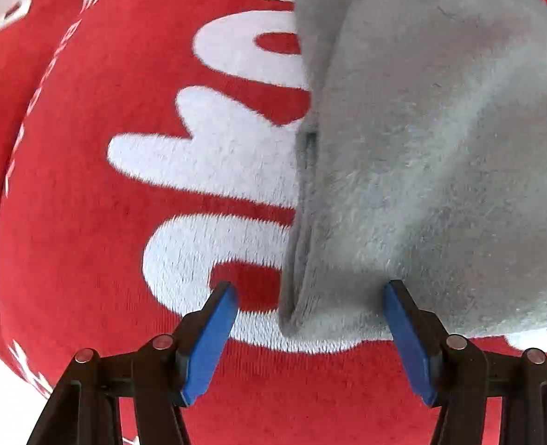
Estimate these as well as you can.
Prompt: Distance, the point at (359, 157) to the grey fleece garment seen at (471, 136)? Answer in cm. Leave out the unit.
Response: 5.8

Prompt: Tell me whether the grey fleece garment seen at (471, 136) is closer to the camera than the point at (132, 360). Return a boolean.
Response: False

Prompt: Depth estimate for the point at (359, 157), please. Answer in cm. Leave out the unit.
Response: 10.4

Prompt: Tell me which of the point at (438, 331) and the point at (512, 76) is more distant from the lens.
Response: point at (512, 76)

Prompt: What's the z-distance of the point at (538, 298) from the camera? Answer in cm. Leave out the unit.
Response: 8.7

